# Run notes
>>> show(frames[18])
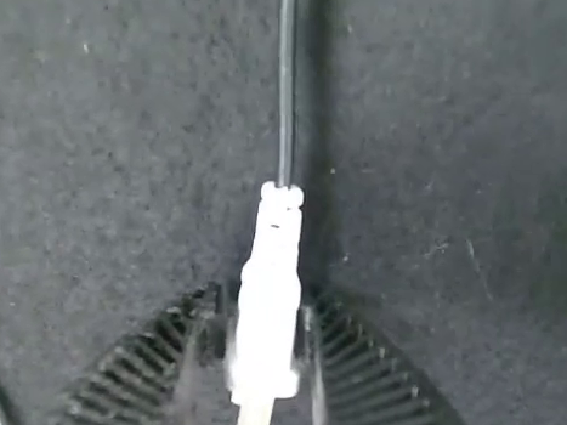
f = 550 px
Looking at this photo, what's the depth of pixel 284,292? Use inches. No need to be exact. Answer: 4
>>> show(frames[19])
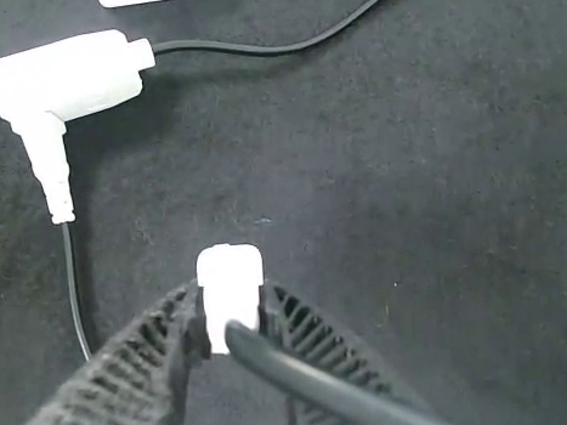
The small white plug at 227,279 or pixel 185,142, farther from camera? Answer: pixel 185,142
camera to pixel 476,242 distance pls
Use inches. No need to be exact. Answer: 9
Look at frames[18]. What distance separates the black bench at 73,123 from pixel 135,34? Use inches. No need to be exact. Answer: 1
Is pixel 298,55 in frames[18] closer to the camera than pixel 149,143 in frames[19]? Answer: yes
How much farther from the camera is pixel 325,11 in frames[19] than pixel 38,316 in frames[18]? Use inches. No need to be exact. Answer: 4
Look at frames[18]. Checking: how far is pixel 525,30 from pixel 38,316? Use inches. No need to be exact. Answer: 5
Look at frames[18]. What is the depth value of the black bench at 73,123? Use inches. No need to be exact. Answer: 4
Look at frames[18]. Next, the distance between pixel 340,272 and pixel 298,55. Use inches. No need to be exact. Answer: 2
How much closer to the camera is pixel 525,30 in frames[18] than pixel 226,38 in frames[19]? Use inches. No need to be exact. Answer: 5
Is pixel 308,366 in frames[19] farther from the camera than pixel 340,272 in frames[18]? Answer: no
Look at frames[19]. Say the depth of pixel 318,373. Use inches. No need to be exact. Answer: 4
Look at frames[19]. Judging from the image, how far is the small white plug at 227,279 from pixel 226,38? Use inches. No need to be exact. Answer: 5
